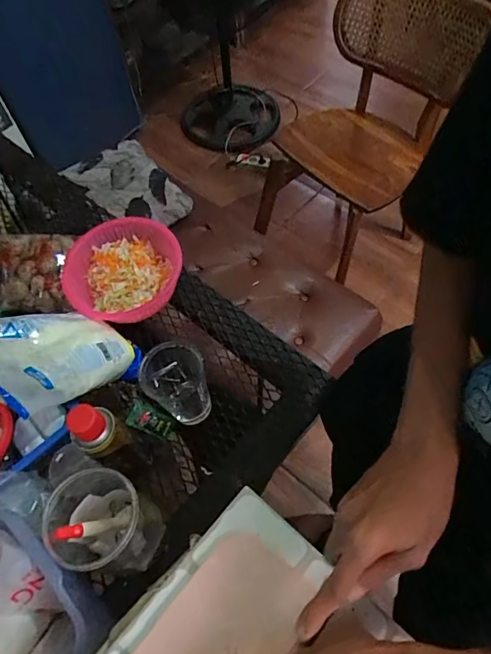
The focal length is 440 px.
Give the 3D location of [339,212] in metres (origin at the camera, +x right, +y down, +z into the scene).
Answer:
(0.396, -0.482, 1.854)

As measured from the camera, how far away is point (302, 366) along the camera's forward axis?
0.683 metres

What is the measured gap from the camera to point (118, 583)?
20.80 inches

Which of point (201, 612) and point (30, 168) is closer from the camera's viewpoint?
point (201, 612)

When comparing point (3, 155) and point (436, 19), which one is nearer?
point (3, 155)

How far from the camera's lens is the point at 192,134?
206.7 centimetres

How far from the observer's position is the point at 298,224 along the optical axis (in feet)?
6.008

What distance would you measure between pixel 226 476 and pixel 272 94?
1986mm

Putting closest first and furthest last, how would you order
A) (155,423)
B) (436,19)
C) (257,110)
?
(155,423) < (436,19) < (257,110)

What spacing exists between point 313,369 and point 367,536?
0.364m

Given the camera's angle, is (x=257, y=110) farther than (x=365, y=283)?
Yes

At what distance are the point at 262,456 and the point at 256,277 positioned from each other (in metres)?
0.703

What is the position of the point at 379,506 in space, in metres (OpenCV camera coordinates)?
(0.101, 0.135, 0.333)

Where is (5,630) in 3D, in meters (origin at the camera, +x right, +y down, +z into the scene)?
(-0.227, 0.287, 0.418)

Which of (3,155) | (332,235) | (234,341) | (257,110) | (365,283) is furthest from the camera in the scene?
(257,110)

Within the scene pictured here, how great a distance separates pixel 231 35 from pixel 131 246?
2.236 meters

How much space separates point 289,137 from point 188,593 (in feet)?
4.213

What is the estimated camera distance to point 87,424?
472 millimetres

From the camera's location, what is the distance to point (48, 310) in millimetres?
731

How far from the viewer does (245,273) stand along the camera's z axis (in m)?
1.239

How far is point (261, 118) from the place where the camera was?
208.5 cm

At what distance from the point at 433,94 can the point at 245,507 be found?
1267mm

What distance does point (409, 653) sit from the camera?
0.299 metres
